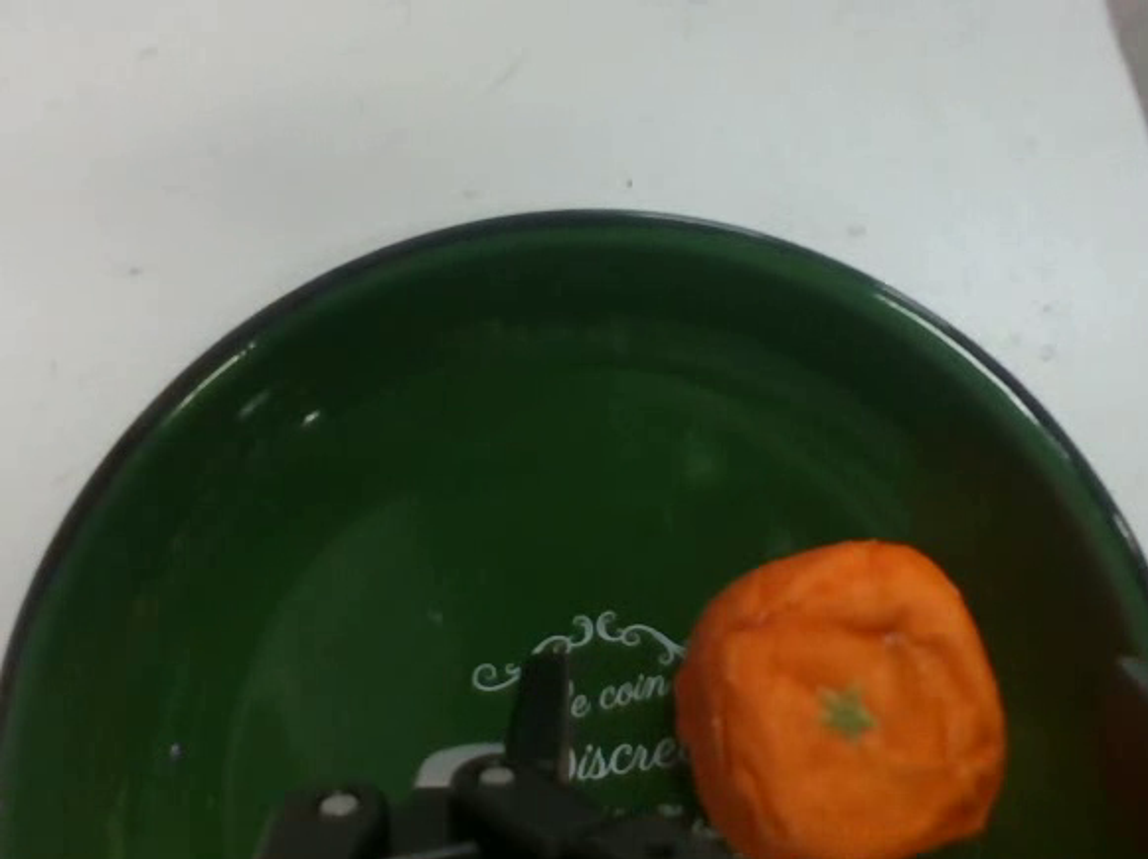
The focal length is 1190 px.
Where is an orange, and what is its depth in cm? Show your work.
Position in the image: (840, 725)
Opposite edges: (691, 759), (988, 664)
Size in pixels = sqrt((988 - 691)^2 + (759 - 664)^2) = 312 px
True size: about 5.6 cm
Depth = focal length * true size / size in pixels = 1190 * 5.6 / 312 = 21.4 cm
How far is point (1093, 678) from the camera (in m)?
0.23
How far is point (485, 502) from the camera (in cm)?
25.8
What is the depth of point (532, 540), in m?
0.26
